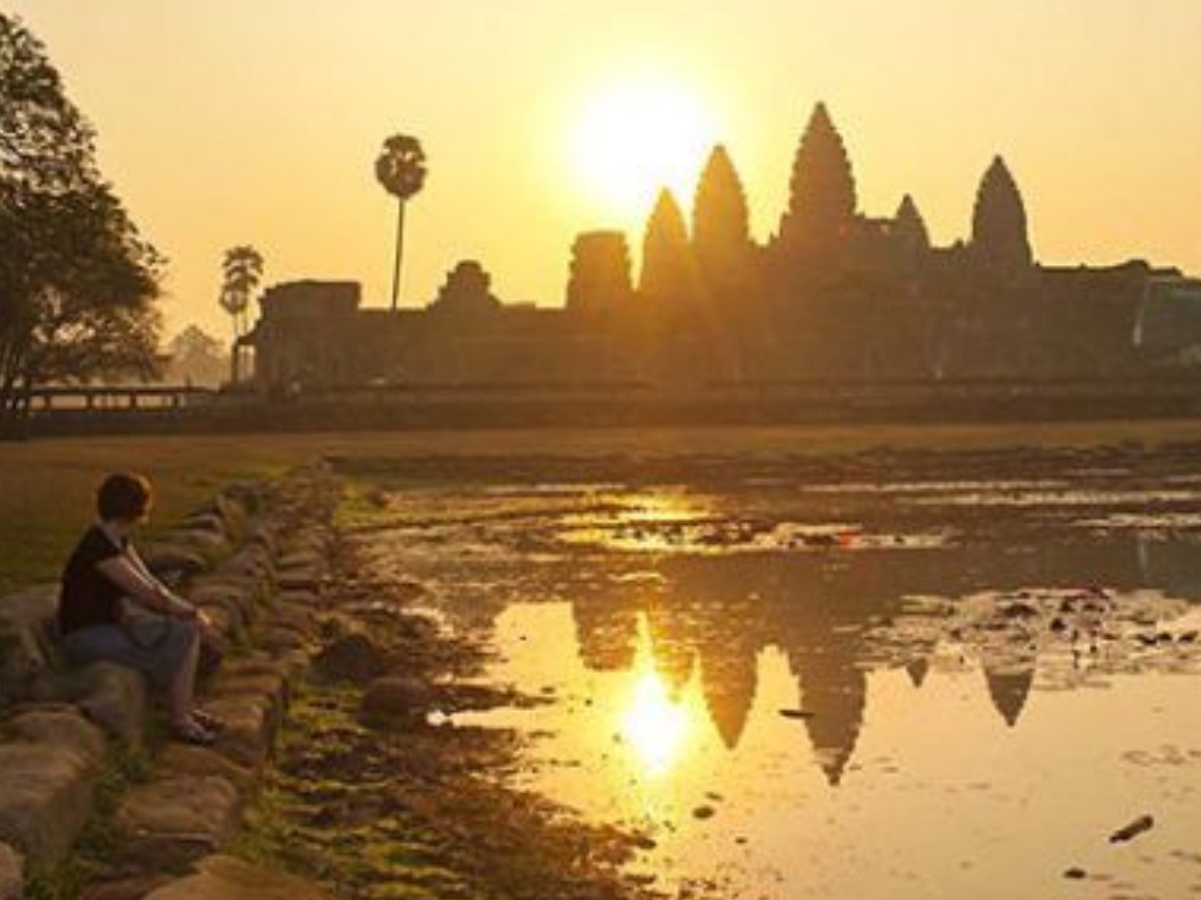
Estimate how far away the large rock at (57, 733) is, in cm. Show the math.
Endpoints: (11, 719), (106, 752)
Real size ≈ 40.0 cm
Apparent size = √((106 - 11)² + (752 - 719)²) = 101 px
Focal length ≈ 1930 px
Distance from the camera = focal length × real size / apparent size = 1930 × 40.0 / 101 = 764.4 cm
